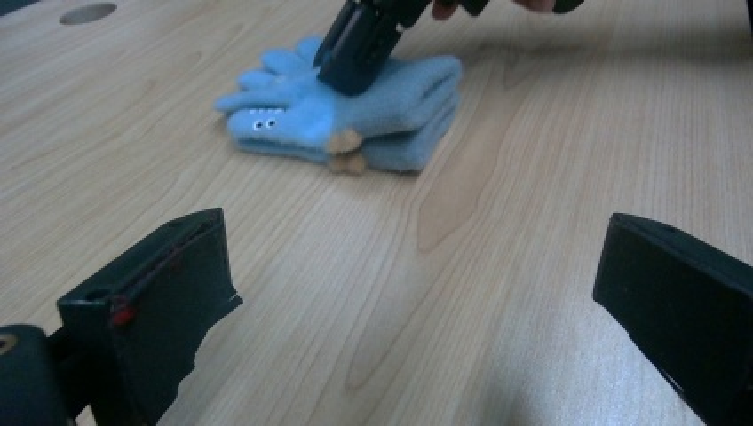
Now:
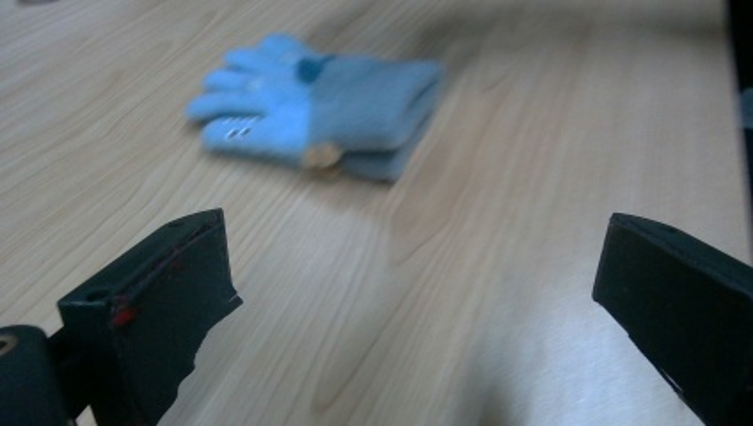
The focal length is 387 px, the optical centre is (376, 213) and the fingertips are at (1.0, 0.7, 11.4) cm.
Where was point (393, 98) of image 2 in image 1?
[410, 84]
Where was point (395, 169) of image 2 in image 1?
[419, 158]
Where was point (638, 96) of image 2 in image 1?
[662, 92]
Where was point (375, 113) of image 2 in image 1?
[393, 98]
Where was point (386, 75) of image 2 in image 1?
[405, 70]
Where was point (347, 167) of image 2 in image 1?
[372, 158]
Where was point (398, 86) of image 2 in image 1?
[416, 75]
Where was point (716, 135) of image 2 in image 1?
[744, 126]
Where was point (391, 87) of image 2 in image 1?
[409, 77]
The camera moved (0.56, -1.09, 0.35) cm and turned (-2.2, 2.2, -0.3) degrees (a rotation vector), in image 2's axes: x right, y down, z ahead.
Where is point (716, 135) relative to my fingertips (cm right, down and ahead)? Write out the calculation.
Same point in image 1: (744, 126)
Lens distortion: small
Corrected for the turn = (744, 126) rotated by (2.2, -2.2, 0.3) degrees = (720, 115)
Shift in y = 115 − 135 = -20 px
Pixels from centre = 115 − 213 = -98 px
Depth = (focal length × move down − pixels from centre × move ahead) ÷ shift = (387 × (-1.09) − (-98) × 0.35) ÷ (-20) = (-421.83 − (-34.3)) ÷ (-20) = -387.53 ÷ (-20) = 19.4 cm
Right of the camera ≈ 17.2 cm
Down from the camera ≈ -3.9 cm
From the fingertips = (right, down, depth) − fingertips = (17.2, -3.9, 19.4) − (1.0, 0.7, 11.4) = (16.2, -4.6, 8.0) cm
Would the fingertips close on that exact spot? no
